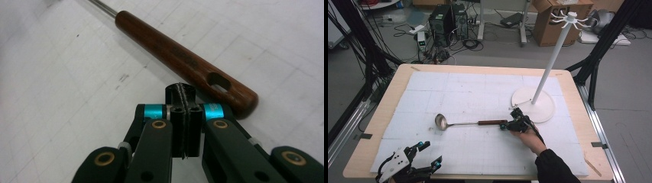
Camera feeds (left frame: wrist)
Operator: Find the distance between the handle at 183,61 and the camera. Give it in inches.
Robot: Somewhere near 4.3 in.
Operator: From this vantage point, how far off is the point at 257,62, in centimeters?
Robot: 10.2 cm, roughly.
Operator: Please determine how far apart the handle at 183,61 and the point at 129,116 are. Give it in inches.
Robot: My estimate is 2.2 in.
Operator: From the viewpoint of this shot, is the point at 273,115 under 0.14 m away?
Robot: yes
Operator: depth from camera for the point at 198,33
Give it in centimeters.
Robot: The depth is 12.4 cm.
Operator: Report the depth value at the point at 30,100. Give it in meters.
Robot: Maybe 0.179 m.
